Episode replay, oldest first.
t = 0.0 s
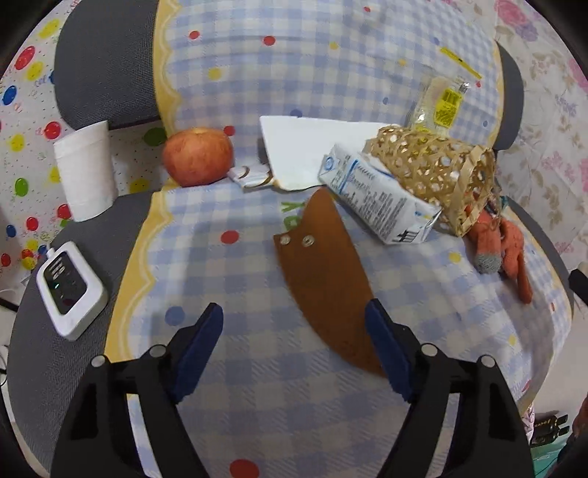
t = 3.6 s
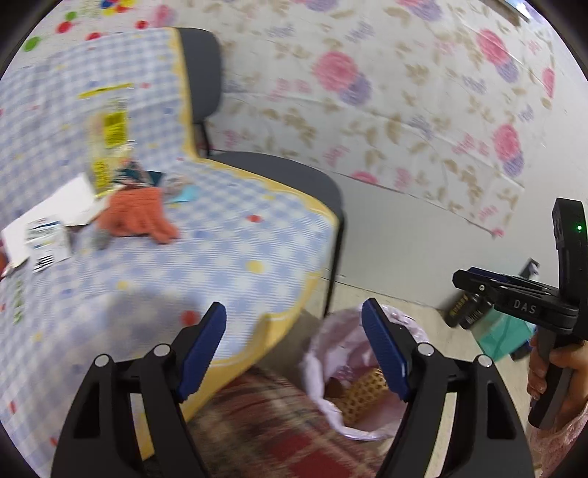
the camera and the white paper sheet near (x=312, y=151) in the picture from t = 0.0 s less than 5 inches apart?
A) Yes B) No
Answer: B) No
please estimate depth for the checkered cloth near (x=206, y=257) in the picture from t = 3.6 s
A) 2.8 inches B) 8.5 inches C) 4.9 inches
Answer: B) 8.5 inches
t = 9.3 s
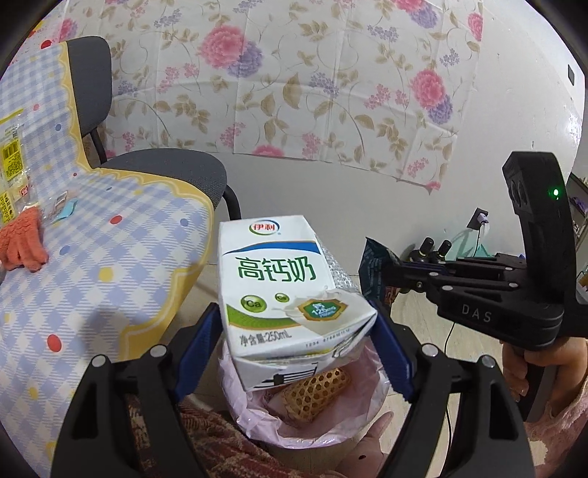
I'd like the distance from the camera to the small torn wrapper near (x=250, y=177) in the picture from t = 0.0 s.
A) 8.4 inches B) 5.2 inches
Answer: A) 8.4 inches
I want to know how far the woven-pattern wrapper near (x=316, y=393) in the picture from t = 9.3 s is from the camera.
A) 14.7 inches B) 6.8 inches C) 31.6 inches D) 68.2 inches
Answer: A) 14.7 inches
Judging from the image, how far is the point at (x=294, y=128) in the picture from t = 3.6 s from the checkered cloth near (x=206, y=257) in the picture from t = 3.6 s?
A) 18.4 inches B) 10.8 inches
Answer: A) 18.4 inches
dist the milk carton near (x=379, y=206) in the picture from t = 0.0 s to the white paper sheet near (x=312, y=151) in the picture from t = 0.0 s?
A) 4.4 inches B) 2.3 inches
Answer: A) 4.4 inches
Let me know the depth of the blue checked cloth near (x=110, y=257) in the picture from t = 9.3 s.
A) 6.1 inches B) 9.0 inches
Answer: A) 6.1 inches
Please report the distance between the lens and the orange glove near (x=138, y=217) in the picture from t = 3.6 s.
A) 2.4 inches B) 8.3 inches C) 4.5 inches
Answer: B) 8.3 inches
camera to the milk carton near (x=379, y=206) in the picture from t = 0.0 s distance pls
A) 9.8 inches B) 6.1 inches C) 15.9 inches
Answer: B) 6.1 inches
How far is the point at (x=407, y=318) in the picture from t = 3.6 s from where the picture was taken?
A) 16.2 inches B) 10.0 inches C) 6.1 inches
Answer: A) 16.2 inches
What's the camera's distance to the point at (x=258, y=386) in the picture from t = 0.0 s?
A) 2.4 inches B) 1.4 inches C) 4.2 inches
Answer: C) 4.2 inches
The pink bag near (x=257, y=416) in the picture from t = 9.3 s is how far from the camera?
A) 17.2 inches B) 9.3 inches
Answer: B) 9.3 inches
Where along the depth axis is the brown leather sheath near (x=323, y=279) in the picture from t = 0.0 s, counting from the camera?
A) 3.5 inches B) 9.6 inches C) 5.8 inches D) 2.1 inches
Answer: C) 5.8 inches
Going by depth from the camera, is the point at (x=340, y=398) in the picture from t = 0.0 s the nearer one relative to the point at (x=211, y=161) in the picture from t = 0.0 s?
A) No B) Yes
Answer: B) Yes
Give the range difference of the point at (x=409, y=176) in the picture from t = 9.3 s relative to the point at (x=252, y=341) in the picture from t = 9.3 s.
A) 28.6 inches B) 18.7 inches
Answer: B) 18.7 inches
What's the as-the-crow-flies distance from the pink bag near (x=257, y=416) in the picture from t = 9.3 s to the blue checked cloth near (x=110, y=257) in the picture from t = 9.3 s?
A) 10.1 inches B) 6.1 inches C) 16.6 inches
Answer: A) 10.1 inches
